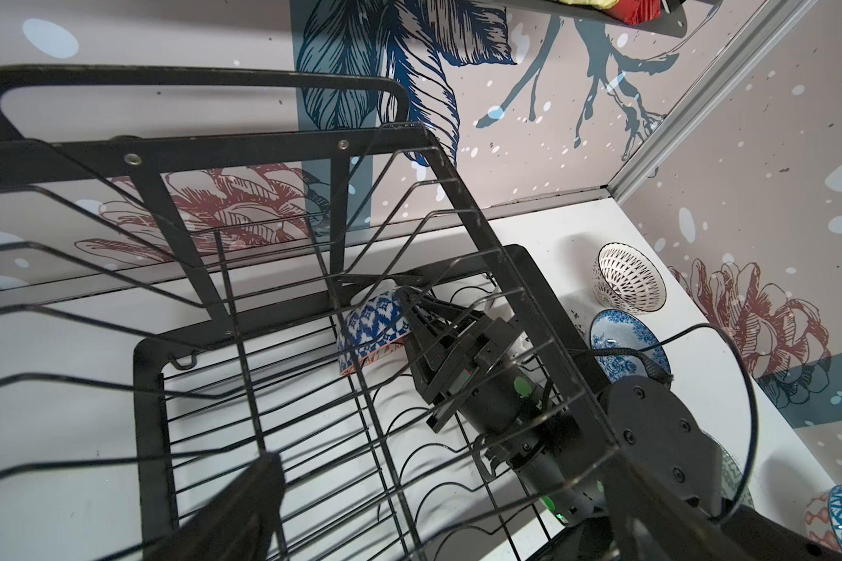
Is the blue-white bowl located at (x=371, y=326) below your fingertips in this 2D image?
no
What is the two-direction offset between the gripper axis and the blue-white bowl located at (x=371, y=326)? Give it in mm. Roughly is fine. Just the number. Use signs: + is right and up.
-57, -71
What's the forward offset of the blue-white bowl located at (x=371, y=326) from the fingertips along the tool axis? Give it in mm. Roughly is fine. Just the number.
170
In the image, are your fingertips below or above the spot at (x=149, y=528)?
above
